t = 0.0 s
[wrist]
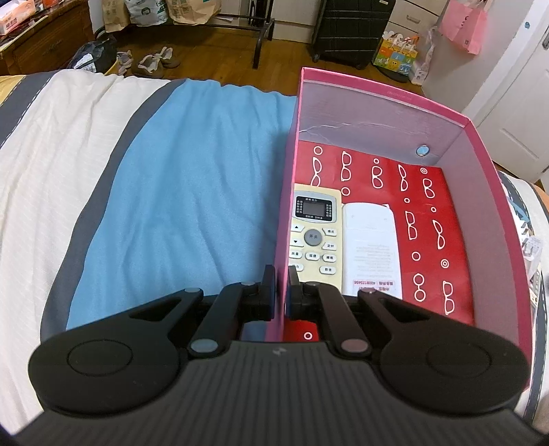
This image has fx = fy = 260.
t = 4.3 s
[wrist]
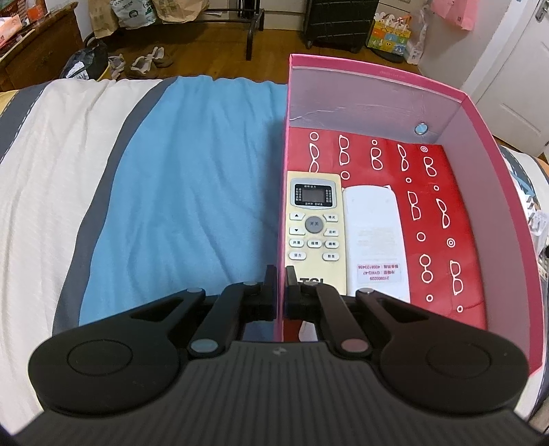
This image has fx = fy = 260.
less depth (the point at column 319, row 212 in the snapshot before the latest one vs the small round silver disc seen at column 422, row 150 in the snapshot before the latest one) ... The point at column 319, row 212 in the snapshot before the latest one.
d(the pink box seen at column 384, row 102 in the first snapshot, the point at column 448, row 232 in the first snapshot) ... 0.150 meters.
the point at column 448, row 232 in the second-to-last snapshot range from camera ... 0.230 meters.
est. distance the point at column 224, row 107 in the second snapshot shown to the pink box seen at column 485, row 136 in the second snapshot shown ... 0.293 meters.
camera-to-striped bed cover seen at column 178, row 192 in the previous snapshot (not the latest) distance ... 0.234 meters.
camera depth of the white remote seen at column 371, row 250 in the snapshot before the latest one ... 0.202 meters.
